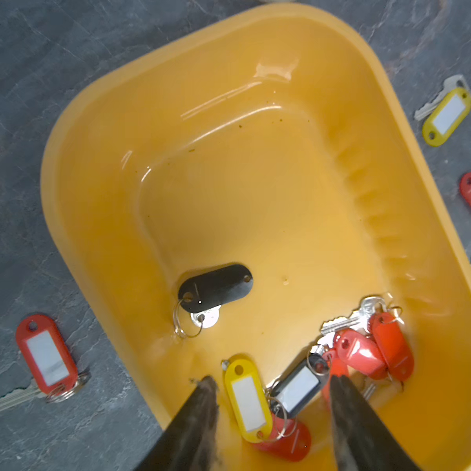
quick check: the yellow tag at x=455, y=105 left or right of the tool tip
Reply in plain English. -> Pretty sure it's right.
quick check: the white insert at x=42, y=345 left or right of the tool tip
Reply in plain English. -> Pretty sure it's left.
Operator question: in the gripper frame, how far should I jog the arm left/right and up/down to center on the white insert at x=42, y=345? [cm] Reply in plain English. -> It's 14 cm left and 4 cm down.
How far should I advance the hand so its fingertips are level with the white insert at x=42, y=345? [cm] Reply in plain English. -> 5 cm forward.
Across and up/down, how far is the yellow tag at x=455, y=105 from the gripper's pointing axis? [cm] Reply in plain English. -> Move the gripper 14 cm right and 8 cm up.
